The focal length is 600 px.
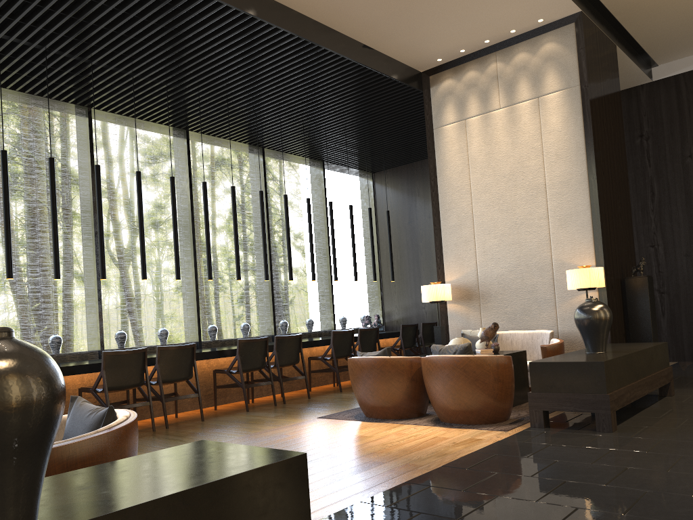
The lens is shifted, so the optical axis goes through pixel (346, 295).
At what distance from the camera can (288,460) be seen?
1.94m

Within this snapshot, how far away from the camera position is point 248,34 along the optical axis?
6242 millimetres

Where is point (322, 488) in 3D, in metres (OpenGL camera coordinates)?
(-0.14, -1.11, -3.44)

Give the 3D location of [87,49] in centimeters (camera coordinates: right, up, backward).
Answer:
(-289, 275, -670)

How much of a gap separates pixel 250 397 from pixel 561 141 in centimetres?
495

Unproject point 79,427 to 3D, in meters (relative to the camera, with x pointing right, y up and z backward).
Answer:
(-1.20, -0.60, -2.70)

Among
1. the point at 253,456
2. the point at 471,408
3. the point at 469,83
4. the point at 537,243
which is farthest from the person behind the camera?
the point at 469,83

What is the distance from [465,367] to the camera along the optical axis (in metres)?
4.88

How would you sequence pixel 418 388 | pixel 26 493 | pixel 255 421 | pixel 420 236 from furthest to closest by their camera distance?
pixel 420 236 > pixel 255 421 > pixel 418 388 > pixel 26 493

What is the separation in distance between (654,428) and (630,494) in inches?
66.8

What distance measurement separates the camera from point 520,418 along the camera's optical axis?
5175mm

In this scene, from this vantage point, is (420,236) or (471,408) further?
(420,236)

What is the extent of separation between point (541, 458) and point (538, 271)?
3.66m

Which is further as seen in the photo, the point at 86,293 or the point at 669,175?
the point at 669,175

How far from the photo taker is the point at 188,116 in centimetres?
835

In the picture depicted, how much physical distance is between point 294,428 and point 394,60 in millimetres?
4769

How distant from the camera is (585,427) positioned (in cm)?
458

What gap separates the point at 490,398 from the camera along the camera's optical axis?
193 inches

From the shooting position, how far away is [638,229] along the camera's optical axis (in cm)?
910

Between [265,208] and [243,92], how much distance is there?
2.57m

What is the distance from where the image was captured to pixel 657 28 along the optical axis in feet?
25.1

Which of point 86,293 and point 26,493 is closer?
point 26,493

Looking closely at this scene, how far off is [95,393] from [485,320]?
178 inches
